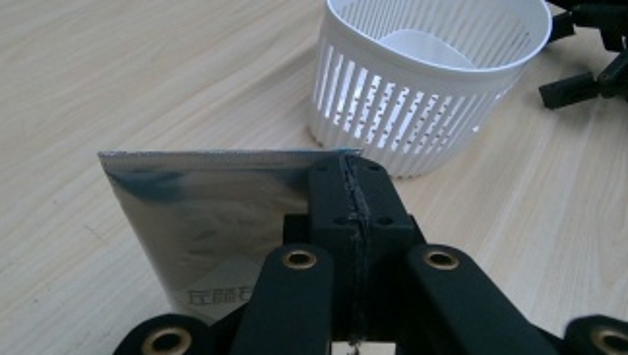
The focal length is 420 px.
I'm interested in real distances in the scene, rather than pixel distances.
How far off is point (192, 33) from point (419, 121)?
0.706 feet

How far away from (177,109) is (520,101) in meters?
0.29

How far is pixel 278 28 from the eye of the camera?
0.38m

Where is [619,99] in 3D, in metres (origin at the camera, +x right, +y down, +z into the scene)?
(0.292, -0.074, 0.402)

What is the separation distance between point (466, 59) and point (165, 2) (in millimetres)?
267

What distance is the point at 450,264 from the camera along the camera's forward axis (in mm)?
73

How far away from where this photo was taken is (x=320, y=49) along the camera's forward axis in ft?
0.80

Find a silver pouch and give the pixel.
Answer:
(206, 222)

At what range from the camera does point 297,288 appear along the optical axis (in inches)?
2.60

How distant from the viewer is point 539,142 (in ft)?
1.13

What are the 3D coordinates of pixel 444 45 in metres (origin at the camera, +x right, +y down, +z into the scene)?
(0.109, -0.110, 0.349)

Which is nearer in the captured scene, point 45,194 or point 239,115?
point 45,194

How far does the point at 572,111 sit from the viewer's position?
37.8 cm

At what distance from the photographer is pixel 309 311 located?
0.200ft

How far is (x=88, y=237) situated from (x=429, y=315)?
217 millimetres

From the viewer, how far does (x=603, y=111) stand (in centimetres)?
38.6

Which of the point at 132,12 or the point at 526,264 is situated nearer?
the point at 526,264

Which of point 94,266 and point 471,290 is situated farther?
point 94,266
